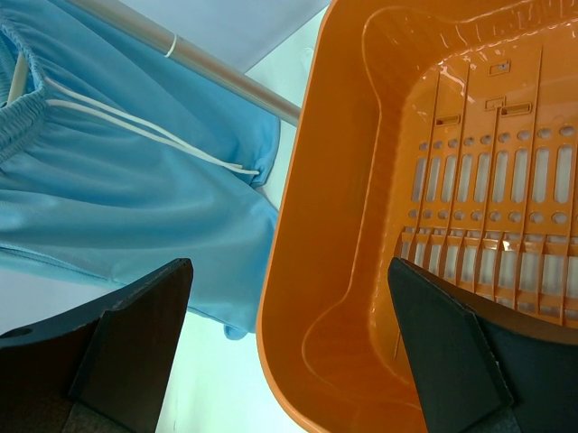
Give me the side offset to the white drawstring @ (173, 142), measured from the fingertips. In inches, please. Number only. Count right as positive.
-6.2
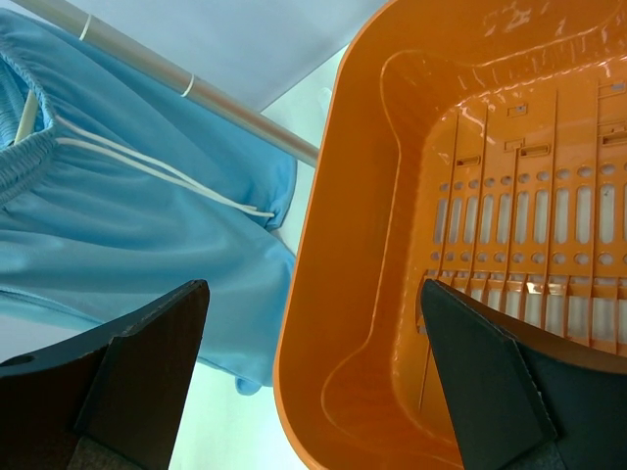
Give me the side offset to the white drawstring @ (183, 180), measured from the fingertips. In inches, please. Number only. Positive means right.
-6.6
